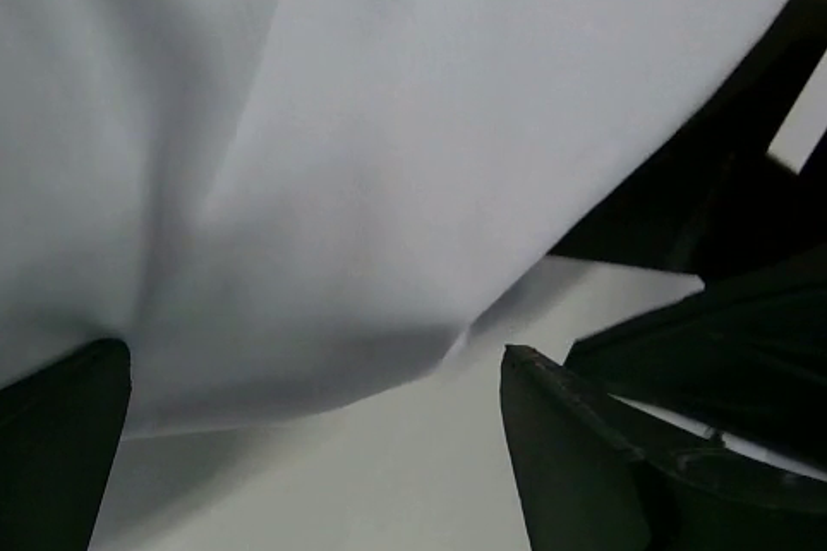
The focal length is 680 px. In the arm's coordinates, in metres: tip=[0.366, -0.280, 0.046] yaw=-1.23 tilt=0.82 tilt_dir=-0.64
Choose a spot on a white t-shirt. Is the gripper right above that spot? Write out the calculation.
White t-shirt: pixel (313, 122)
Where the gripper would land: (291, 346)
Gap right in the picture ≈ 0.007 m
Gap up in the picture ≈ 0.050 m
Picture right, in the arm's axes = (cos(yaw), sin(yaw)) = (cos(-1.23), sin(-1.23)) = (0.334, -0.942)
Picture up, in the arm's axes = (-sin(yaw), cos(yaw)) = (0.942, 0.334)
Move = gap right · picture right + gap up · picture up = 0.007 · (0.334, -0.942) + 0.050 · (0.942, 0.334) = (0.049, 0.010) m
Goal = tip + move = (0.366, -0.280) + (0.049, 0.010) = (0.415, -0.270) m
Distance to move = √(0.049² + 0.010²) = 0.050 m
Lined up (within 0.02 m)? 0.050 ≥ 0.02, so no
